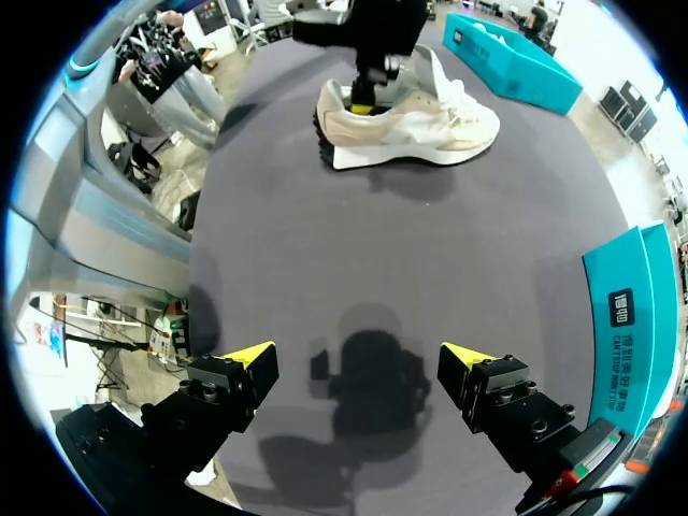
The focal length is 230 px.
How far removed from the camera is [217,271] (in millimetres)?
278

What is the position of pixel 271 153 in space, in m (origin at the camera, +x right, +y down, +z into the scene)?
(-0.146, -0.187, 0.326)

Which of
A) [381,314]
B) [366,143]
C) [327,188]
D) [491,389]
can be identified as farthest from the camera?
[327,188]

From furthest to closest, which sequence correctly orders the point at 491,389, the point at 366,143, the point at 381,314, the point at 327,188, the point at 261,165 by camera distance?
the point at 261,165 > the point at 327,188 > the point at 366,143 > the point at 381,314 > the point at 491,389

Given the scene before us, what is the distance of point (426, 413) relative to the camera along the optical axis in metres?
0.217

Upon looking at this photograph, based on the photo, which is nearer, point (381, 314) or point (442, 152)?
point (381, 314)

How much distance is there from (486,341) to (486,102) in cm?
47.9

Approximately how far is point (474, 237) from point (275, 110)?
436 millimetres

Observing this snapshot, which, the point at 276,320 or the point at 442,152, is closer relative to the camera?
the point at 276,320

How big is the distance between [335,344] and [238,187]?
0.923 ft

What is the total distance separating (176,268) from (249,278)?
485 millimetres

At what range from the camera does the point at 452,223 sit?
0.900 feet

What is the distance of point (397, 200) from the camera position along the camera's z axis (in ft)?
0.941

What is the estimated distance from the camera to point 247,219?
0.295 metres

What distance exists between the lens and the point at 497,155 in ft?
0.988

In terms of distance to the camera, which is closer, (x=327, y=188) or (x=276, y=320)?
(x=276, y=320)

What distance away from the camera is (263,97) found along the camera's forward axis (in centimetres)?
38.2

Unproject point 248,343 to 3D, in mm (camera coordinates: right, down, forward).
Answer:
(-139, 100, 250)

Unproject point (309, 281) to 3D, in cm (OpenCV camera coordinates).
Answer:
(-6.0, 2.0, 26.6)

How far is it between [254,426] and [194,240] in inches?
11.59

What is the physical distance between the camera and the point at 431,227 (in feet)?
0.900

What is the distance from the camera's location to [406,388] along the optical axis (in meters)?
0.227

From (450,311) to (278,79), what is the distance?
24.86 inches
